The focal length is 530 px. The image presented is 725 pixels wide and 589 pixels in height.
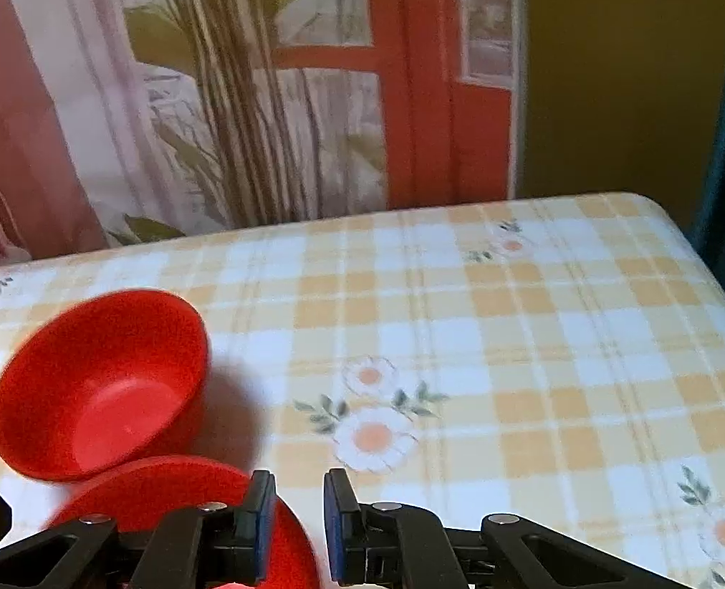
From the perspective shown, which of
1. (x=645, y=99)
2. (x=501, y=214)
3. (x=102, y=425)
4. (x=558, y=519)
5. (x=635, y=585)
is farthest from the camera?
(x=645, y=99)

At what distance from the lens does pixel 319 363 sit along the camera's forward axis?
29.1 centimetres

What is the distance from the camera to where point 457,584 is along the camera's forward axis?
66 millimetres

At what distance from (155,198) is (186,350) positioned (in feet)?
0.886

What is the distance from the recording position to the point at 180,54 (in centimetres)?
37.9

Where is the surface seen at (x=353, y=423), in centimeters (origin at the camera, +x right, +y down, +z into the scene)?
(-0.4, 6.3, 25.8)

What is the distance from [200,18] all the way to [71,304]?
0.239 m

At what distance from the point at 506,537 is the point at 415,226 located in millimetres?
324

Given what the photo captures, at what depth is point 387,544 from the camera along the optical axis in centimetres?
9.3

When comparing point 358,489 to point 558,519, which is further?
point 358,489

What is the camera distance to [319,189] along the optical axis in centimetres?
45.3

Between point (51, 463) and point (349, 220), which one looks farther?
point (349, 220)

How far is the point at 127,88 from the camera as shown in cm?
39.8

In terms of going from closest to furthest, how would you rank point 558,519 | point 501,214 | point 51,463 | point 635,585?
1. point 635,585
2. point 558,519
3. point 51,463
4. point 501,214

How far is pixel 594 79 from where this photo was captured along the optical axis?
1.336 ft

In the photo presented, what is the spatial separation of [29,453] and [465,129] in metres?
0.377

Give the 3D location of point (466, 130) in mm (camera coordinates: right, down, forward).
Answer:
(85, -133, 414)

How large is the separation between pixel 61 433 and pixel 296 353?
14.0cm

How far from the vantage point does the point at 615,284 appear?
1.050ft

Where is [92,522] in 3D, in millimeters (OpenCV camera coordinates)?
(-46, 39, 78)

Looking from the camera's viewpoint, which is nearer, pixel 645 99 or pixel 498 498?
pixel 498 498

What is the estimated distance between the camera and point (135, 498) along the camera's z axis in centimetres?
18.6

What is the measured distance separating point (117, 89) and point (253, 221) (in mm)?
175
